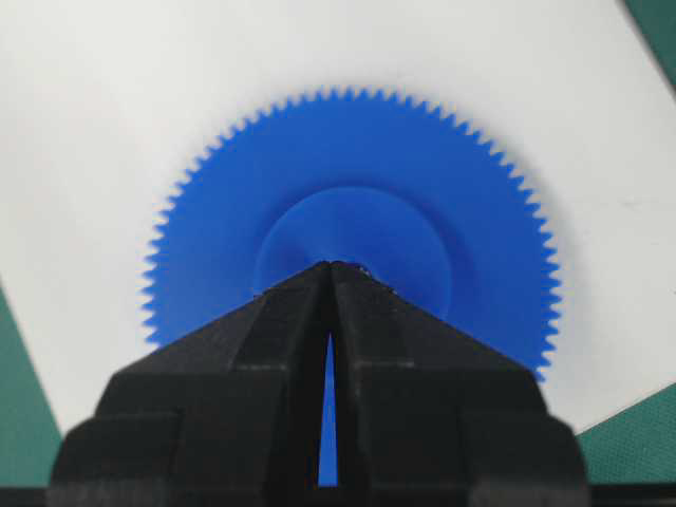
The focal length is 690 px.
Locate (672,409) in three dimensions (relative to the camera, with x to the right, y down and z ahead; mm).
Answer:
(103, 44, 208)

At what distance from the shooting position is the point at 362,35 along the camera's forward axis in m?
0.234

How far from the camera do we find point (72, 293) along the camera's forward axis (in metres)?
0.227

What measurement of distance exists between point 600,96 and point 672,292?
67 millimetres

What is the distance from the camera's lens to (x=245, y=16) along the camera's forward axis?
238mm

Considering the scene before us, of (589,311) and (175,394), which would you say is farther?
(589,311)

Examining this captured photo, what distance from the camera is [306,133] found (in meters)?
0.212

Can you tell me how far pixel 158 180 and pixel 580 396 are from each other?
0.152 m

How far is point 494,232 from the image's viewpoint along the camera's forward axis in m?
0.204

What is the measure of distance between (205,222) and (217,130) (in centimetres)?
3.7

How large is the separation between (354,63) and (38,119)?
112mm

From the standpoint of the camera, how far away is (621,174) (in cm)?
22.0

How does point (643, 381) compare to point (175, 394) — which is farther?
point (643, 381)

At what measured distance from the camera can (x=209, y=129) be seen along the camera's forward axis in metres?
0.230

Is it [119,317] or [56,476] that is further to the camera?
[119,317]

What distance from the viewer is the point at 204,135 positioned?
0.230 meters

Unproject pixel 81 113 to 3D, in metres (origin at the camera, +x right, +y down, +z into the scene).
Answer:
(-0.087, -0.052, 0.237)

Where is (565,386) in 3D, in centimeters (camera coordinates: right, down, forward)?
(7.2, 3.8, 21.2)

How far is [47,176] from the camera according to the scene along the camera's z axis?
23.4 centimetres

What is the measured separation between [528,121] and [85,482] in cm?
19.4

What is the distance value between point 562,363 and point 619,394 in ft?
0.063
